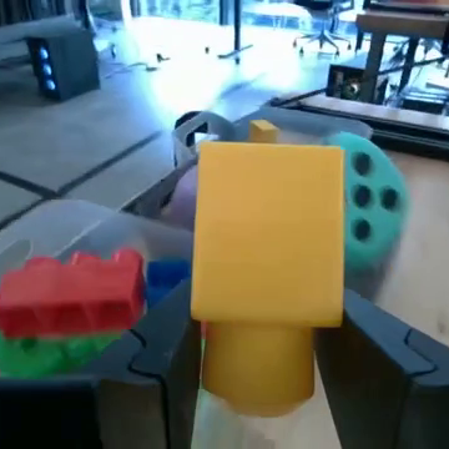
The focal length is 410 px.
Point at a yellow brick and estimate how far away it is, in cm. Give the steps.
Pixel: (268, 201)
Opposite edges: (266, 321), (273, 145)
Apparent size = √((273 − 266)² + (321 − 145)²) = 176 px
Actual size ≈ 3.7 cm
Distance = focal length × actual size ÷ apparent size = 410 × 3.7 ÷ 176 = 8.6 cm
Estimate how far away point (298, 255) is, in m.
0.084
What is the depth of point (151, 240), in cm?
29.6
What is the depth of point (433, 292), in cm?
35.1
